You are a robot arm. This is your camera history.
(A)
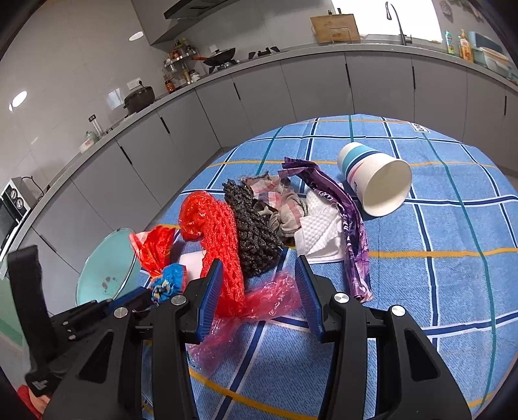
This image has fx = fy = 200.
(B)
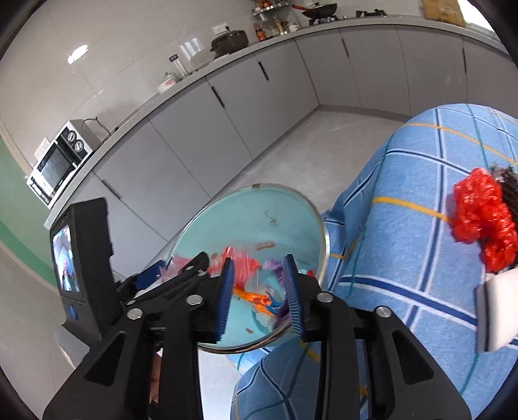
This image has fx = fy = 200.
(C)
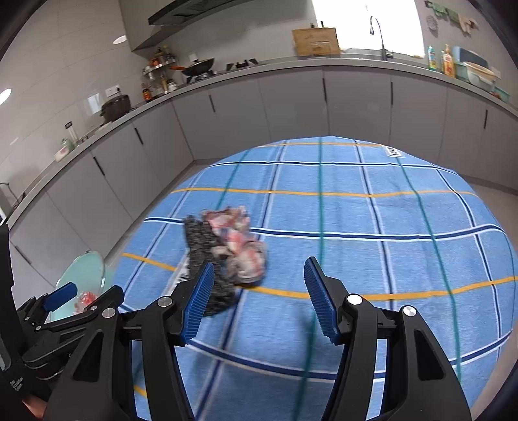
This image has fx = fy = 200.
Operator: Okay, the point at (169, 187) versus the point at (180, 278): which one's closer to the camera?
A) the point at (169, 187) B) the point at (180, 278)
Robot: B) the point at (180, 278)
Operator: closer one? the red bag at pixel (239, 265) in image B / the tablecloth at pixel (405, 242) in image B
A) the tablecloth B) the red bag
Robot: A) the tablecloth
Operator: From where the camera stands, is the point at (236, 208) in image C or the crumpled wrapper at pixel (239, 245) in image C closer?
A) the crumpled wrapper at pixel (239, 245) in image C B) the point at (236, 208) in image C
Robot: A) the crumpled wrapper at pixel (239, 245) in image C
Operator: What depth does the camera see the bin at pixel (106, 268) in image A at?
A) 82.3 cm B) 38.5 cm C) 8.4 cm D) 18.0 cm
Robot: B) 38.5 cm
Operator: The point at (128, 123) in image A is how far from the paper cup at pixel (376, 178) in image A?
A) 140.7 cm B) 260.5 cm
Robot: A) 140.7 cm
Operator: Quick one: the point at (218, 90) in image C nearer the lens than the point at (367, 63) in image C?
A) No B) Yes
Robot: A) No
